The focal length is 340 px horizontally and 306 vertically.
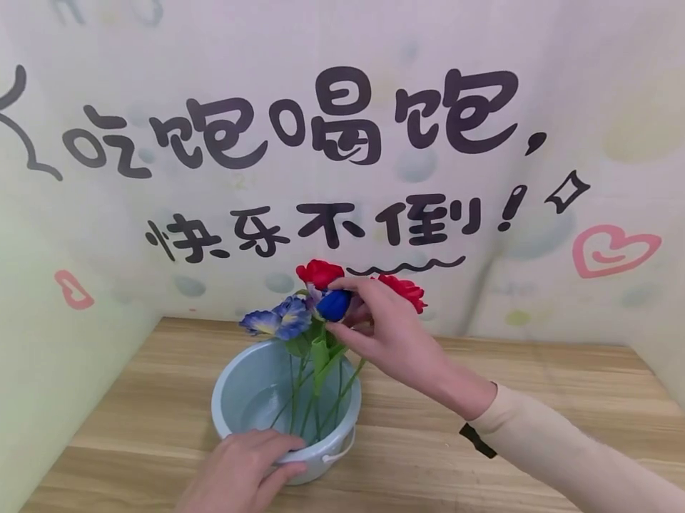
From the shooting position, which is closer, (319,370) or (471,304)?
(319,370)

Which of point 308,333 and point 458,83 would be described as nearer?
point 458,83

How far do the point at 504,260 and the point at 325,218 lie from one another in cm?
32.7

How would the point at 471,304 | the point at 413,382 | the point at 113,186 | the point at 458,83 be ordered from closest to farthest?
1. the point at 413,382
2. the point at 458,83
3. the point at 113,186
4. the point at 471,304

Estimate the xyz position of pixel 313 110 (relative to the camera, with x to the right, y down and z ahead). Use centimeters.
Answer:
(-3.8, -21.1, 44.3)

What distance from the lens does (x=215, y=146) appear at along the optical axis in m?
0.465

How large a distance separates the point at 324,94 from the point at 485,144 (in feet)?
0.719

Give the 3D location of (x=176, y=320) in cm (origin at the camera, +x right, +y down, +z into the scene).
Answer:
(-38.6, 16.6, 77.4)

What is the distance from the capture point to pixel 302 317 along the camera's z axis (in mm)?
491

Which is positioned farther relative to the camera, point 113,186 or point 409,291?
point 113,186

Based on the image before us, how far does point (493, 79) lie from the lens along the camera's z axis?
400 millimetres

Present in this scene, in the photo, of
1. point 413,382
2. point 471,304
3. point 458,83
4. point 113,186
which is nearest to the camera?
point 413,382

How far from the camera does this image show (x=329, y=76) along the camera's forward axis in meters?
0.416

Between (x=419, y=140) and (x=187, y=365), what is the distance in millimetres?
596

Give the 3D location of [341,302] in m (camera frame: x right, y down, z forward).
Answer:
(-0.002, 0.058, 0.386)

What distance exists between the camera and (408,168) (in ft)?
1.581

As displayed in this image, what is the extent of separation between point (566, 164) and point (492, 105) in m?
0.162

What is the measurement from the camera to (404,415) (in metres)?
0.583

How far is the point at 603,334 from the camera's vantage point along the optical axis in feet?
2.294

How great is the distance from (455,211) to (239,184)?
327mm

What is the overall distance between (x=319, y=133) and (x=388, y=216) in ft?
0.560

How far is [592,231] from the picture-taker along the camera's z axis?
567 millimetres

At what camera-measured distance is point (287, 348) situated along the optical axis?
0.502m
